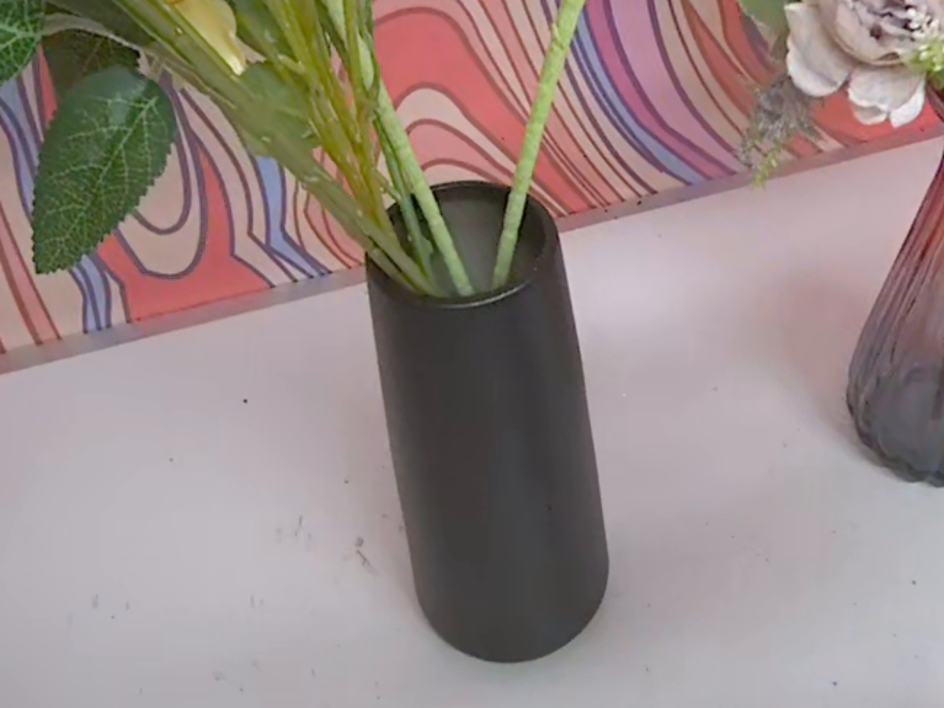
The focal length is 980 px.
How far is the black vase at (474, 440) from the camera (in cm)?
38.8
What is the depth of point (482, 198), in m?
0.379
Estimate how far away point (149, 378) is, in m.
0.606
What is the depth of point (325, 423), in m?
0.579
